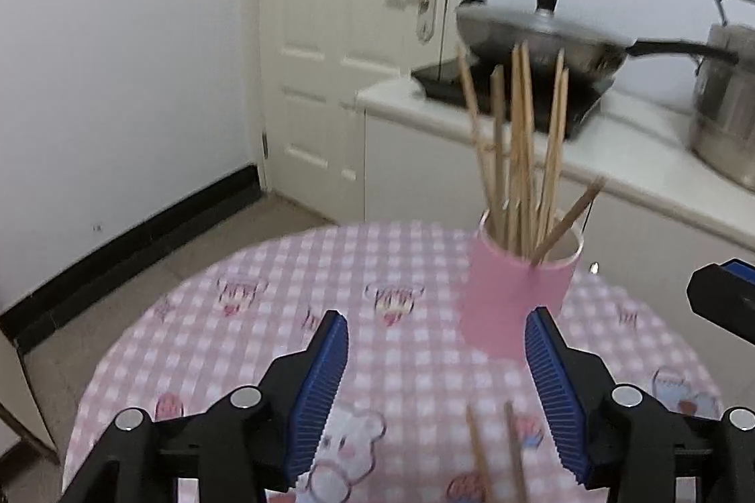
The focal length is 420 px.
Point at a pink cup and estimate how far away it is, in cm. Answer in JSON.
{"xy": [506, 288], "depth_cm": 28.8}
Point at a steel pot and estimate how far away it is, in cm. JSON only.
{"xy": [491, 31], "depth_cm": 59.6}
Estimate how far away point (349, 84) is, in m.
1.27
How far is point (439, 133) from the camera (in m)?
0.59
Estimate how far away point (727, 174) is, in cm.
52.9
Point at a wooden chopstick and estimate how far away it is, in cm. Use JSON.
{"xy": [472, 424], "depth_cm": 27.5}
